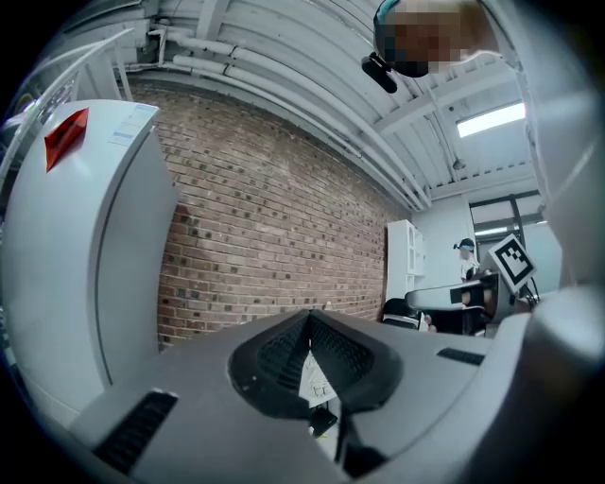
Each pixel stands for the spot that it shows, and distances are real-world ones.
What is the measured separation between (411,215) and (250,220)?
304.5cm

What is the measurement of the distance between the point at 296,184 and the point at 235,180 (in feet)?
1.506

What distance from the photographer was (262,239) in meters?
0.902

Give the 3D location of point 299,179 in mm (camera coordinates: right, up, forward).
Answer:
(-53, 510, 1111)

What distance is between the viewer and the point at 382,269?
65.36 inches

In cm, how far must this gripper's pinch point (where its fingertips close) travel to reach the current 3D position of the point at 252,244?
83.1

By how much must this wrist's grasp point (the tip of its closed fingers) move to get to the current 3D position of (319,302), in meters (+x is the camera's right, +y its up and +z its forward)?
(0.098, -0.431, 0.980)

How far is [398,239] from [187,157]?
213.9cm

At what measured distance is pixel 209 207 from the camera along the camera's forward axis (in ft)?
2.428

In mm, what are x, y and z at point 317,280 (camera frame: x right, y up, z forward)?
(90, -307, 1104)

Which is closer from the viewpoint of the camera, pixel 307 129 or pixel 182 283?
pixel 182 283

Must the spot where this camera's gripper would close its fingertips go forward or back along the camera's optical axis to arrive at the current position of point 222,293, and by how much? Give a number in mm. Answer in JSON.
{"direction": "forward", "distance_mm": 625}

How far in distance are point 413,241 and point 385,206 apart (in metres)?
0.633

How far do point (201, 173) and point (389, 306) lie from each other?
2098 millimetres

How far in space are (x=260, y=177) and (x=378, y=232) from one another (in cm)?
148.7

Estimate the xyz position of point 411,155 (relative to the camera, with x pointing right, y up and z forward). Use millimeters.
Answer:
(1539, 1253, 1614)

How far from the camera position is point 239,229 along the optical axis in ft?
2.725

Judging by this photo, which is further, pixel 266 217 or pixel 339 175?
pixel 339 175

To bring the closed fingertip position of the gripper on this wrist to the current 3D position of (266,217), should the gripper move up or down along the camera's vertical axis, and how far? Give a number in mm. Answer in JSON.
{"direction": "up", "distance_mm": 212}

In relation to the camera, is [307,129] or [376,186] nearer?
[307,129]

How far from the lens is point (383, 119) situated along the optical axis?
1.203 m

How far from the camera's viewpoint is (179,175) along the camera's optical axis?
644 millimetres

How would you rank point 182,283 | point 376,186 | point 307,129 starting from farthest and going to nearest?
point 376,186, point 307,129, point 182,283

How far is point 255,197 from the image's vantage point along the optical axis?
2.967 ft

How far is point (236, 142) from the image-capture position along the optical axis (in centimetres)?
85.2

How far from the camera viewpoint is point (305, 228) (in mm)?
1097

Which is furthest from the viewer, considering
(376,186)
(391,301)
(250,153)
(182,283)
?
(376,186)
